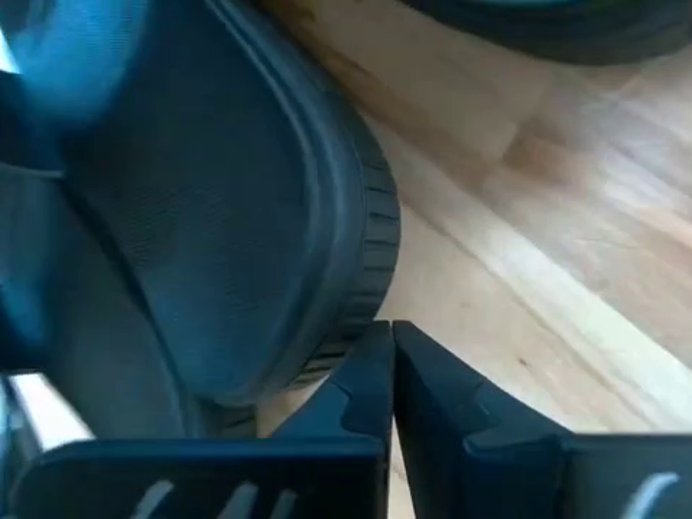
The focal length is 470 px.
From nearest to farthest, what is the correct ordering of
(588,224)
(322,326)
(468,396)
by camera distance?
(468,396) < (588,224) < (322,326)

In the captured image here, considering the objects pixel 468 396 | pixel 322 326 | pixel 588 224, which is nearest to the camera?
pixel 468 396

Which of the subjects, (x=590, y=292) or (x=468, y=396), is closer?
(x=468, y=396)

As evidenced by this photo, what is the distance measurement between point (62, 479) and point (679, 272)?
0.303ft

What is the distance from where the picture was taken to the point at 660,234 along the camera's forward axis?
0.081 meters

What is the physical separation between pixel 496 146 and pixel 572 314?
0.038 metres

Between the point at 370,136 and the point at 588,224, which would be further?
the point at 370,136

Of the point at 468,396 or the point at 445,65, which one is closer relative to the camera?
the point at 468,396

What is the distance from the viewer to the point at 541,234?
0.309 ft

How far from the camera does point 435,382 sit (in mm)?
73

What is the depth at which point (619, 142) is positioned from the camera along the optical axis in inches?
3.30

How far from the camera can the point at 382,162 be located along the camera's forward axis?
0.376 ft

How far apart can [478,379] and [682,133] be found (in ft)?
0.177

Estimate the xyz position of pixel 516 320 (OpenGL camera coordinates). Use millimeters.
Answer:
(36, -13, -99)

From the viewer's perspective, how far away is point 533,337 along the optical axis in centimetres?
9.8

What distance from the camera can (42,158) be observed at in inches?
6.58

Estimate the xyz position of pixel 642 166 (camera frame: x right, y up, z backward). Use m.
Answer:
(0.053, 0.016, -0.082)

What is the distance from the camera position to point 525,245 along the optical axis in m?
0.096

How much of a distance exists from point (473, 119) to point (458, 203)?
0.018 m

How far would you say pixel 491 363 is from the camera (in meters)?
0.104

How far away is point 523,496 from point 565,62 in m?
0.079

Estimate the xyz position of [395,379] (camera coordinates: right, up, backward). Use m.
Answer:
(0.009, -0.022, -0.085)
